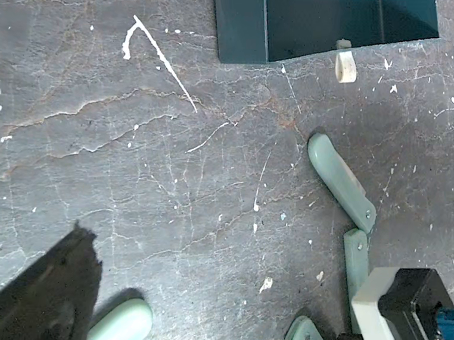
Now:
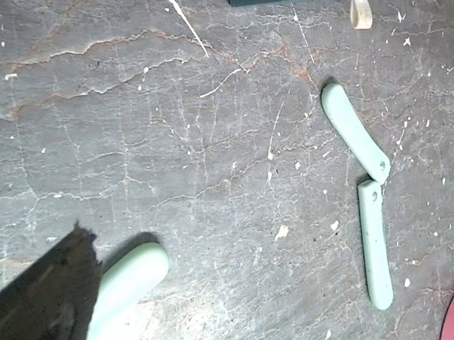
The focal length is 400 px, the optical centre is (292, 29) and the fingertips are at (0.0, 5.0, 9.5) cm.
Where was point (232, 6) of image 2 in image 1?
[221, 61]
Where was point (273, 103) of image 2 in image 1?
[259, 154]
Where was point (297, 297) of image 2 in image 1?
out of view
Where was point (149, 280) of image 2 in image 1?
[133, 336]
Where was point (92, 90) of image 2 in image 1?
[83, 148]
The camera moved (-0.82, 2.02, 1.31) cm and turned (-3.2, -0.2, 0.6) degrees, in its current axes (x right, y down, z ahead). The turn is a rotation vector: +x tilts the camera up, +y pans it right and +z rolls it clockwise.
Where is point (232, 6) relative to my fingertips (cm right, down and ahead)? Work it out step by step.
In image 1: (221, 61)
Lens distortion: small, but non-square pixels can throw off triangulation
Estimated depth ≈ 25.6 cm
Right of the camera = (x - centre x) · depth / focal length = (232 - 292) · 25.6 / 400 = -3.8 cm
Down from the camera = (y - centre y) · depth / focal length = (6 - 29) · 25.6 / 400 = -1.5 cm
Offset = (right, down, depth) - fingertips = (-3.8, -1.5, 25.6) - (0.0, 5.0, 9.5) = (-3.8, -6.5, 16.1) cm
Is that point where the fingertips would close? no
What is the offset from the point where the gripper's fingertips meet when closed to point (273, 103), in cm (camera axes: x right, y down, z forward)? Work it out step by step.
In image 1: (259, 154)
Lens distortion: small, but non-square pixels can throw off triangulation
Estimated depth ≈ 27.8 cm
Right of the camera ≈ -1.3 cm
Down from the camera ≈ 4.8 cm
Offset = (right, down, depth) - fingertips = (-1.3, 4.8, 27.8) - (0.0, 5.0, 9.5) = (-1.3, -0.2, 18.3) cm
Is that point where the fingertips would close? no
